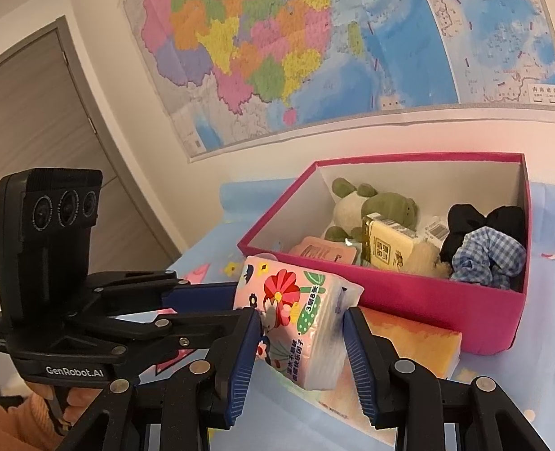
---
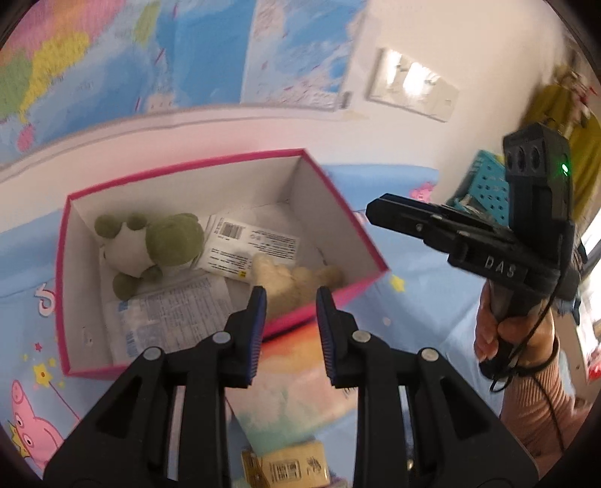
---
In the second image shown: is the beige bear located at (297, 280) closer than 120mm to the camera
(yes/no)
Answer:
no
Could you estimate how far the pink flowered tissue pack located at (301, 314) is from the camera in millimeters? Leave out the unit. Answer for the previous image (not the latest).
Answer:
113
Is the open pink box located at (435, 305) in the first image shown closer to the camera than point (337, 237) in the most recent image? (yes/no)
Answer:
yes
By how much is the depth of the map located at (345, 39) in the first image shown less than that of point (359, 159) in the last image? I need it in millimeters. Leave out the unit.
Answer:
88
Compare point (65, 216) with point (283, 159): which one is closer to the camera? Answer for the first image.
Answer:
point (65, 216)
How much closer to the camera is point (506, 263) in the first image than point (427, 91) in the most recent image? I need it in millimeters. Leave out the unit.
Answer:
131
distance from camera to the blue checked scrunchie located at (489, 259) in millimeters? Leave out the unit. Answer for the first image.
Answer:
179
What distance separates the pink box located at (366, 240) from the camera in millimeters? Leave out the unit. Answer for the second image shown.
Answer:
213
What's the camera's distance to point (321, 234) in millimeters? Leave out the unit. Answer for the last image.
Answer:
282
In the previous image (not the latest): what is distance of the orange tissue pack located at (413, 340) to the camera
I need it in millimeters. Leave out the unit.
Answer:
164
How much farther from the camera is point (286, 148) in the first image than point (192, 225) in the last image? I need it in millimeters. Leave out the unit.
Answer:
288
